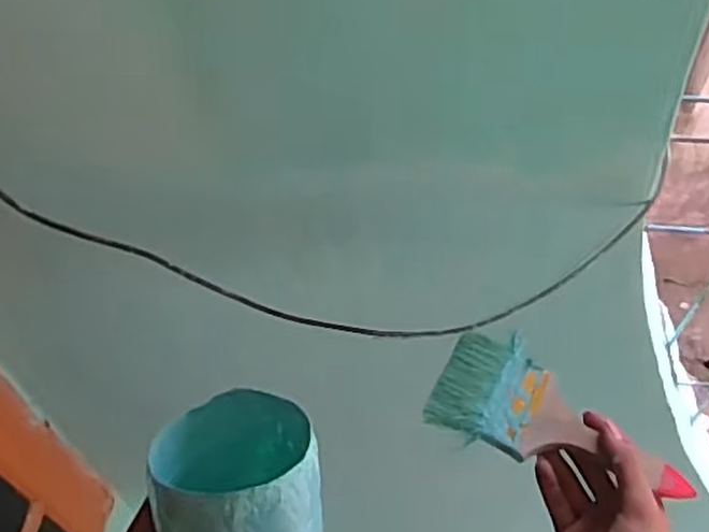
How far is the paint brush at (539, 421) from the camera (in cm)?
53.3
